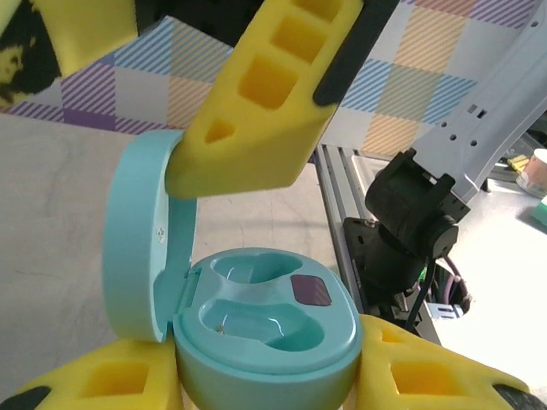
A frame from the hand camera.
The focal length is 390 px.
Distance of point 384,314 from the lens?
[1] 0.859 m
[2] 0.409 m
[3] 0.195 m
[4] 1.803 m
2

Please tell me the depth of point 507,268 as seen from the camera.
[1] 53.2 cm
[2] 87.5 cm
1

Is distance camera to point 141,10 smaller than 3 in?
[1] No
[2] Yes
1

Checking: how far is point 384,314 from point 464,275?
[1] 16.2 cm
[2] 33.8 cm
1

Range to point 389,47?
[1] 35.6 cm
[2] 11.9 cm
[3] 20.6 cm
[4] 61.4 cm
4

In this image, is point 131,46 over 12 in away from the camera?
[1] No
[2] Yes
2

